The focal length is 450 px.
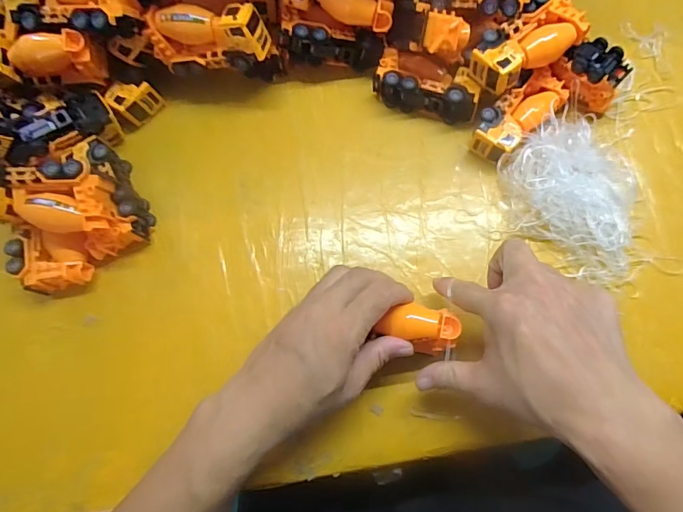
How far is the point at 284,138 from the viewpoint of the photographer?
455 millimetres

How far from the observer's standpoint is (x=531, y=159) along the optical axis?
0.399 meters

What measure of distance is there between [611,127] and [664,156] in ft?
0.193

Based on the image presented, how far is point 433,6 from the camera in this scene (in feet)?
1.299

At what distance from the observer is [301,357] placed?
313mm

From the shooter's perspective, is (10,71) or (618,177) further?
(10,71)

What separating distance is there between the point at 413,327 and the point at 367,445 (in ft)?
0.364

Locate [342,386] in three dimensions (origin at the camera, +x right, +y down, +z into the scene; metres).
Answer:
(0.002, 0.093, 0.324)

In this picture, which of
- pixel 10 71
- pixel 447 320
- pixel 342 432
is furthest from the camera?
pixel 10 71

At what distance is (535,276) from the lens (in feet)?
0.996

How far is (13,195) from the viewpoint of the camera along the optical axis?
0.390 metres

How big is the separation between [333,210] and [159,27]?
0.725ft

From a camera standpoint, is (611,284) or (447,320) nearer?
(447,320)

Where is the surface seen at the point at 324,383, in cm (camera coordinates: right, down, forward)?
(-1.1, 8.7, 30.9)

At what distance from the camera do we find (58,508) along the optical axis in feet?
1.229

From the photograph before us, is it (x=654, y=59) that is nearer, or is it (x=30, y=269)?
(x=30, y=269)

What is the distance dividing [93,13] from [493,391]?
17.07 inches

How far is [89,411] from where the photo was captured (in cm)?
38.6

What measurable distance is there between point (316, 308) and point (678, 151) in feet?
1.290

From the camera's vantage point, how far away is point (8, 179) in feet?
1.250

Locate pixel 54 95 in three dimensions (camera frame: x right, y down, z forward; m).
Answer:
(-0.269, -0.152, 0.453)

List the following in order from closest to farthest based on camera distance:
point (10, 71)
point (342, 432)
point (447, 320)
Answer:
point (447, 320) < point (342, 432) < point (10, 71)

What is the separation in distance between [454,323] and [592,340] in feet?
0.329
